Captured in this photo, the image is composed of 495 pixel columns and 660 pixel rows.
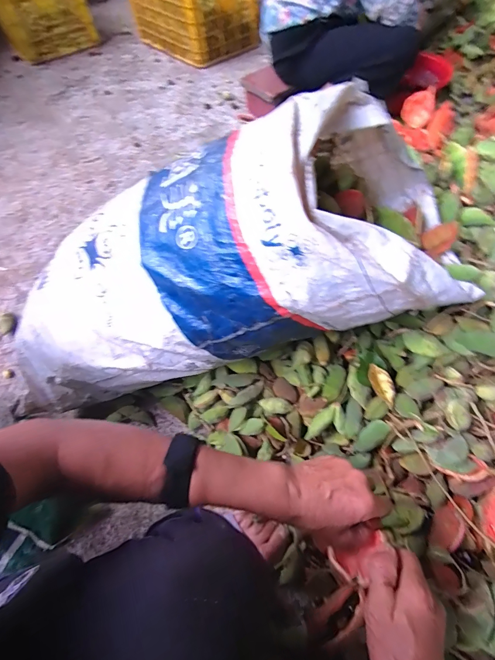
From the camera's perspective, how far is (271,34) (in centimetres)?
109.2

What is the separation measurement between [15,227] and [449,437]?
4.202 ft

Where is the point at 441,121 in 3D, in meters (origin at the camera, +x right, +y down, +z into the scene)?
(0.410, -0.433, 0.688)

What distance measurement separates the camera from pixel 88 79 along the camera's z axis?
67.39 inches

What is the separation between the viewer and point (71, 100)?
160.7 centimetres

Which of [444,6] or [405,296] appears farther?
[444,6]

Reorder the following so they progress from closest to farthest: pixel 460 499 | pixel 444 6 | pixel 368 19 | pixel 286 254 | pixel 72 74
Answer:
pixel 286 254, pixel 460 499, pixel 368 19, pixel 444 6, pixel 72 74

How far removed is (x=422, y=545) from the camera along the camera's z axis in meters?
0.49

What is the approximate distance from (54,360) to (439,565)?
686mm

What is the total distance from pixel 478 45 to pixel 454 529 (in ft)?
6.32

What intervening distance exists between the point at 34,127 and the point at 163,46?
0.91m

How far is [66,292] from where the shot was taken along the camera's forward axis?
602 millimetres

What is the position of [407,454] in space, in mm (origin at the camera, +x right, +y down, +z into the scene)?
(266, 206, 551)

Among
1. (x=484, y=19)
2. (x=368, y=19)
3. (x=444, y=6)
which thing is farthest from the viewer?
(x=484, y=19)

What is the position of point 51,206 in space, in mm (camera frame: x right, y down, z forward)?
(-641, -406, 1174)

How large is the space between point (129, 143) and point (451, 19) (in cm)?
172.7

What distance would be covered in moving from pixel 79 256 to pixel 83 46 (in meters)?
2.29

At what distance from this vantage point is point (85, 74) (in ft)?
5.71

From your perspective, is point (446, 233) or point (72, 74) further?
point (72, 74)

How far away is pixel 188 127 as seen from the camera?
1.44 meters

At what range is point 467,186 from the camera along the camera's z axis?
61.6 cm

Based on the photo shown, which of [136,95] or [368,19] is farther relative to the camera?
[136,95]

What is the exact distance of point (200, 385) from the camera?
27.09 inches
